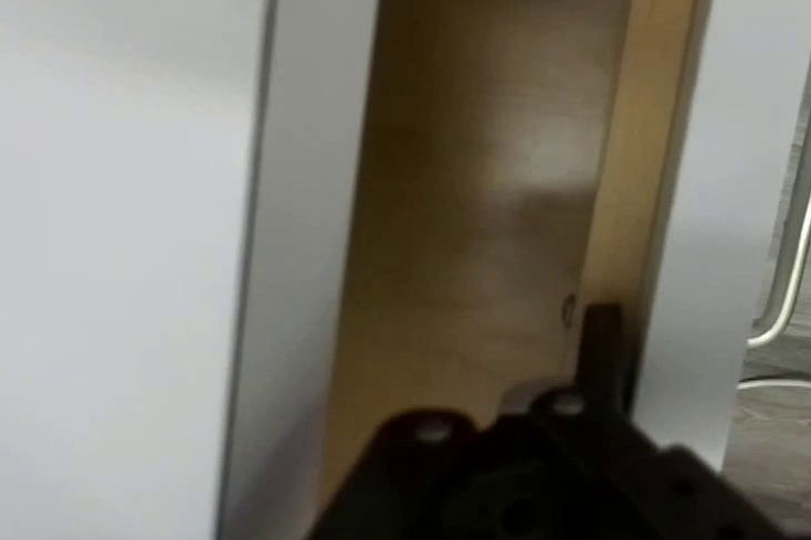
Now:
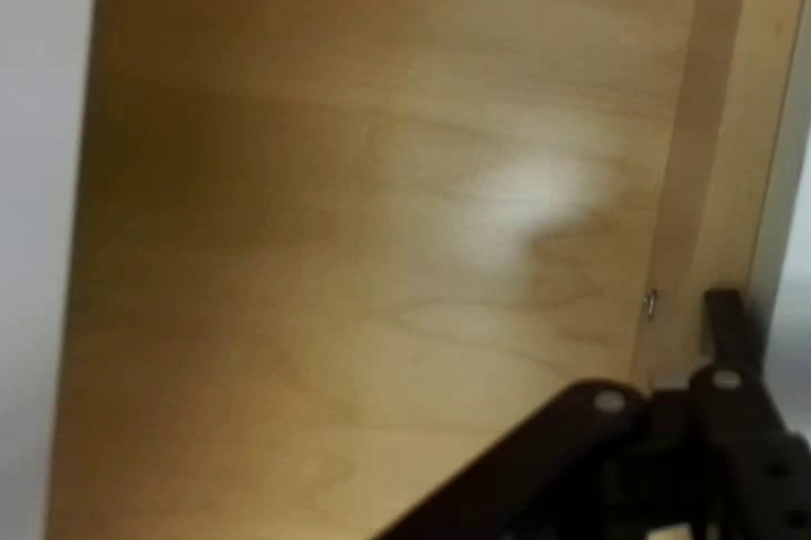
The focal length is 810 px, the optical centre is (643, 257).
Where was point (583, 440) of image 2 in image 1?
on the gripper
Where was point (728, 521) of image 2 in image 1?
on the gripper
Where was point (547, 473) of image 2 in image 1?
on the gripper
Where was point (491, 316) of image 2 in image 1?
hidden
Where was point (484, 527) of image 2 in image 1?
on the gripper
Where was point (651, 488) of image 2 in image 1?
on the gripper
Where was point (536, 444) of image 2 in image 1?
on the gripper
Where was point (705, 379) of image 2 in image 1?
on the gripper
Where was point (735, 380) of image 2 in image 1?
on the gripper
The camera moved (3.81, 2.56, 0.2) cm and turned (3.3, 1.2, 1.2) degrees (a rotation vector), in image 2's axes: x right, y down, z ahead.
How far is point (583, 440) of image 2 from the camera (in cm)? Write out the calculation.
Match in image 1: it moves with the camera, so can't triangulate
Depth by eye ~ 11.0 cm
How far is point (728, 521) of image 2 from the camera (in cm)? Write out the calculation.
Match in image 1: it moves with the camera, so can't triangulate
Depth by eye ~ 9.6 cm
